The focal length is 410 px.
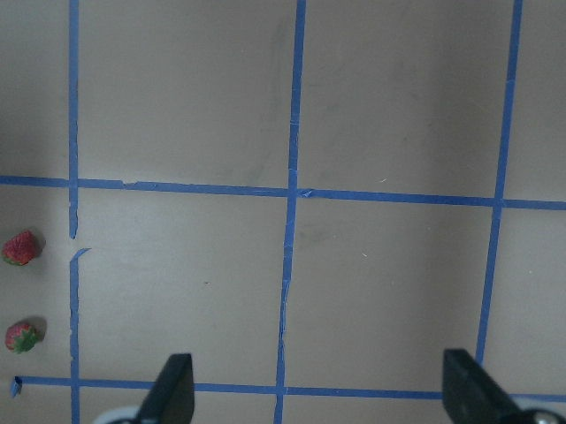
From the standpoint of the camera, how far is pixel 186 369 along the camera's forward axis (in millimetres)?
136

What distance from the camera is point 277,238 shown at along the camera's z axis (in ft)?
1.530

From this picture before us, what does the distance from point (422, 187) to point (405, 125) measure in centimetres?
7.2

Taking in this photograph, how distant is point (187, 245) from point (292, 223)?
12.1cm

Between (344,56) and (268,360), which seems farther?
(268,360)

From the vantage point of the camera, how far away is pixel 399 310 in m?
0.479

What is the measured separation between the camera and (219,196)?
45.9 cm

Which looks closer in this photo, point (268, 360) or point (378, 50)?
point (378, 50)

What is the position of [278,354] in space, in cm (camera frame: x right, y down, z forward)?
(-0.7, 16.6, 48.1)

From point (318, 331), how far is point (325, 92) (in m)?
0.273

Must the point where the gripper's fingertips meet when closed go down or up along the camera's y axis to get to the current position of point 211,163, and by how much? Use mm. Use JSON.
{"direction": "up", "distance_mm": 113}

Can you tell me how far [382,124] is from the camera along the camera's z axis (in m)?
0.454

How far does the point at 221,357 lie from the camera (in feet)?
1.575

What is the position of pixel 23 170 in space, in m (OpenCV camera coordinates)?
(-0.288, -0.048, 0.451)

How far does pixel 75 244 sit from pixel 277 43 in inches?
12.41

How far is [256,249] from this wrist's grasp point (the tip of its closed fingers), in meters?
0.310

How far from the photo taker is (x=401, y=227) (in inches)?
18.42

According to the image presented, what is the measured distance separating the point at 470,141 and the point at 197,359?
0.398m

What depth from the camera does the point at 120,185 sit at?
455 millimetres

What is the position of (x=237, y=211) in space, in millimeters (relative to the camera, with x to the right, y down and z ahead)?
(-53, -2, 462)

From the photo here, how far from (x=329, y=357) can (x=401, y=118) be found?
11.26 inches

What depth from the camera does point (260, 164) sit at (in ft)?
1.497

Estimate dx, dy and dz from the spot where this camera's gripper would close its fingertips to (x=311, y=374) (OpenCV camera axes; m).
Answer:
(0.020, 0.133, 0.324)

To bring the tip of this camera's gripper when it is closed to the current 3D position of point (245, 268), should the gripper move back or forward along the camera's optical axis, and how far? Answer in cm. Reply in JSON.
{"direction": "forward", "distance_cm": 30.9}

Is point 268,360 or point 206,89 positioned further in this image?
point 268,360
